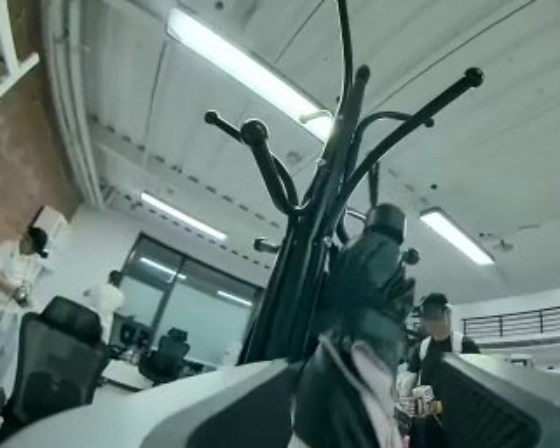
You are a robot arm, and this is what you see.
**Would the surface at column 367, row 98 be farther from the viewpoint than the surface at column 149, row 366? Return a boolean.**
false

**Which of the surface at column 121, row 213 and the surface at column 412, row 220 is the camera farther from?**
the surface at column 121, row 213

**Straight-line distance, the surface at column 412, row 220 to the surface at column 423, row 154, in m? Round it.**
0.8 m

